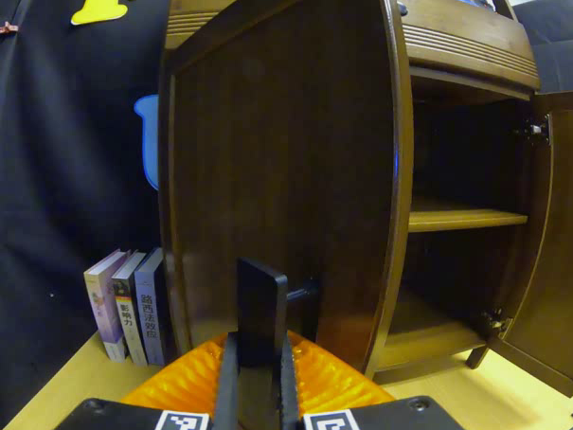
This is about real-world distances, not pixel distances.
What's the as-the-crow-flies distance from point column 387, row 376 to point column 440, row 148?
59.9 cm

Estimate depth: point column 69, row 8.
52.6 cm

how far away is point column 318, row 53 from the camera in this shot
13.2 cm

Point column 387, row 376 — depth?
51.3 cm

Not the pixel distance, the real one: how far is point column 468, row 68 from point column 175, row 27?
38.9 cm

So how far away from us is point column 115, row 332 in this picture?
50.3 cm

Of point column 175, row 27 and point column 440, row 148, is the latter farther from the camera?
yes

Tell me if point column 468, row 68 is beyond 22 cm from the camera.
yes

